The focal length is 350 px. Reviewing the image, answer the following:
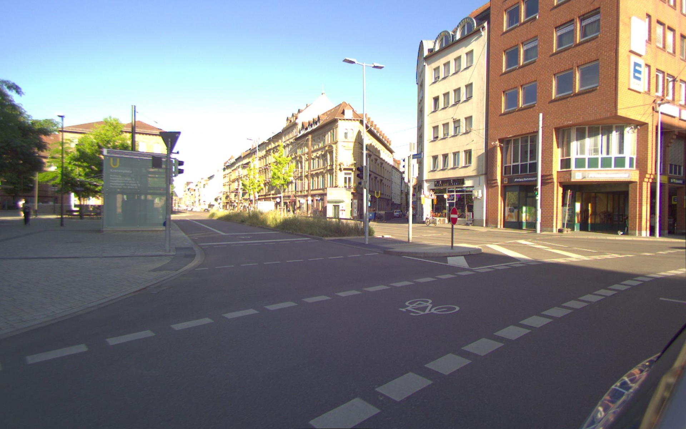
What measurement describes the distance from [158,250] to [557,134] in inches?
1040

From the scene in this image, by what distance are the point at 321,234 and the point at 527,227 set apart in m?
19.9

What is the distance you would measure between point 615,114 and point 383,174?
55.5 m

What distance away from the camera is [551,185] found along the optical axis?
25.9 m

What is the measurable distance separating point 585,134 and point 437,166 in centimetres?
1336

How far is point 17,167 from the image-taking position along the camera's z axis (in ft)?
72.3

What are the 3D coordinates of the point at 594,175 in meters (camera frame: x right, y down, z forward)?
(17.53, -2.31, 24.26)

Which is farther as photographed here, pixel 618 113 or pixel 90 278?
pixel 618 113

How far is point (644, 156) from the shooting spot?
78.7 ft

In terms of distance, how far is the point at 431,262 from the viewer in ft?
33.5

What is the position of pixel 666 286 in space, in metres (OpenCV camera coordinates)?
(6.26, 1.39, 6.76)

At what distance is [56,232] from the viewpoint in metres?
20.7

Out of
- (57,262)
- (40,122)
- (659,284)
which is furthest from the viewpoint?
(40,122)

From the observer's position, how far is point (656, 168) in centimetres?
2390

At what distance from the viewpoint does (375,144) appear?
69.3 m

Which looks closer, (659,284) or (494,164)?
(659,284)

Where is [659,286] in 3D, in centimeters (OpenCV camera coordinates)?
(613, 139, 677)

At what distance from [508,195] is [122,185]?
2820 centimetres

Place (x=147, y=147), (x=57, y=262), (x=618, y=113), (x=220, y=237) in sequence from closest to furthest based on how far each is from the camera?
1. (x=57, y=262)
2. (x=220, y=237)
3. (x=618, y=113)
4. (x=147, y=147)

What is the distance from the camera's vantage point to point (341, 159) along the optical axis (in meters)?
56.4

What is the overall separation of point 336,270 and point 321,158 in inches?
2140

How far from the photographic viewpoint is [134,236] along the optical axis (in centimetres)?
1872

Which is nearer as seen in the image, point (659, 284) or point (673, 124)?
point (659, 284)
